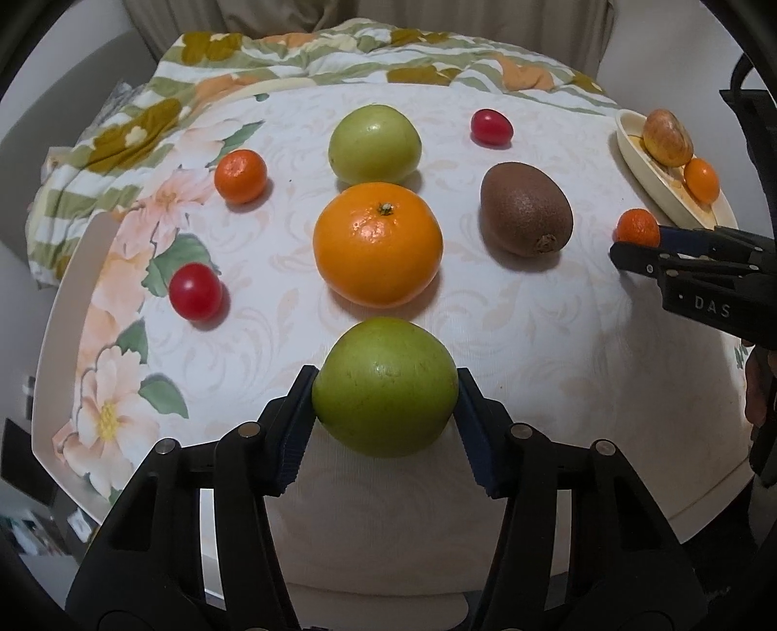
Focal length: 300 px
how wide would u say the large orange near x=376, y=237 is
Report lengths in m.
About 0.054 m.
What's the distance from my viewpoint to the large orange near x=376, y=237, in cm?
About 11.2 cm.
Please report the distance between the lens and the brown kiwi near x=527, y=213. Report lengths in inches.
About 5.1 in.
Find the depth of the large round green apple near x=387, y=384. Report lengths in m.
About 0.083 m.
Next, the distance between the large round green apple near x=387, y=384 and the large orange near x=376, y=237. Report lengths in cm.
About 5.6 cm.
